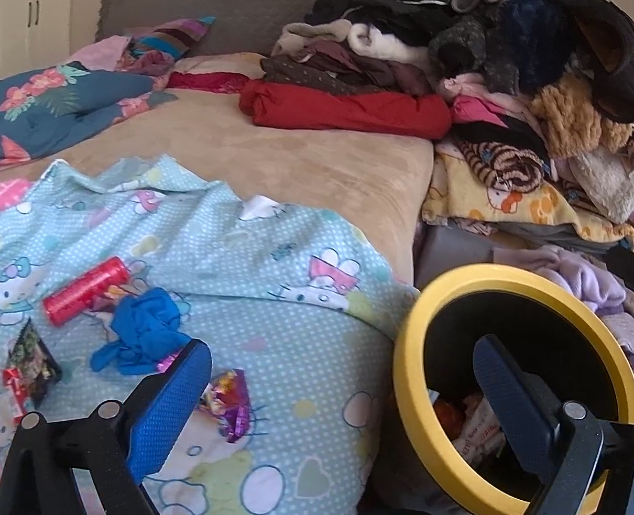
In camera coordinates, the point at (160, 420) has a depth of 0.072 meters.
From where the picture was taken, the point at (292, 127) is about 0.703 meters away.
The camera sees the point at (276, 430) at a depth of 0.196 meters.
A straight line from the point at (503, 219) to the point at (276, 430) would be 0.764 meters long.
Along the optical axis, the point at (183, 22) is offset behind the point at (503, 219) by 0.439 meters.
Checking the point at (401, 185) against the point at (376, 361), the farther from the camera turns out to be the point at (401, 185).
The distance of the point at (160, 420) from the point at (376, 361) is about 0.221 meters.
